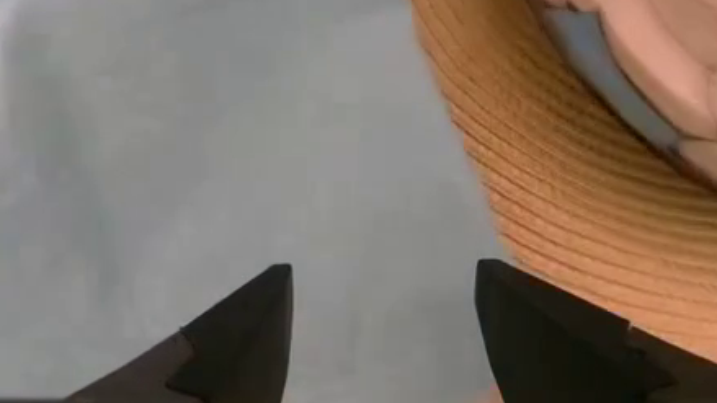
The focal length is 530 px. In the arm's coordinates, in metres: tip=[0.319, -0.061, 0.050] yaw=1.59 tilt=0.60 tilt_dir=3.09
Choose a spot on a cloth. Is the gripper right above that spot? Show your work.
Cloth: pixel (128, 111)
Going straight down, the gripper lands at: (362, 299)
Offset right in the image ≈ -0.078 m
Offset up in the image ≈ 0.062 m
Image right, in the arm's axes = (cos(yaw), sin(yaw)) = (cos(1.59), sin(1.59)) = (-0.019, 1.000)
Image up, in the arm's axes = (-sin(yaw), cos(yaw)) = (-1.000, -0.019)
Move = offset right × image right + offset up × image up = -0.078 × (-0.019, 1.000) + 0.062 × (-1.000, -0.019) = (-0.061, -0.079) m
Goal = tip + move = (0.319, -0.061) + (-0.061, -0.079) = (0.258, -0.140) m
Length of the move = √((-0.061)² + (-0.079)²) = 0.100 m
Lined up (within 0.02 m)? 0.100 ≥ 0.02, so no
